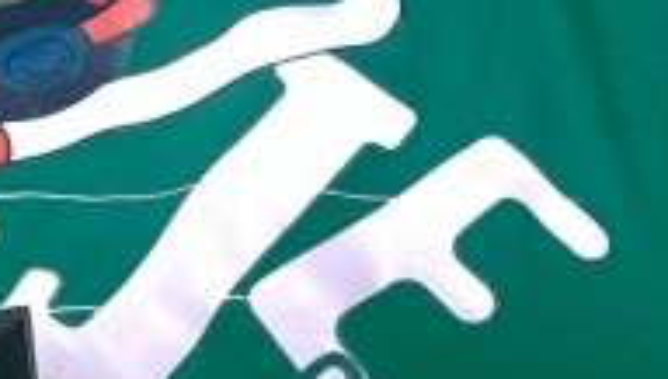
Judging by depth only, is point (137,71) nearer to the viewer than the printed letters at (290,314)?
no
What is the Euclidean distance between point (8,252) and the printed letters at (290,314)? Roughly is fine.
approximately 4cm
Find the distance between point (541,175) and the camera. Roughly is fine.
approximately 12cm
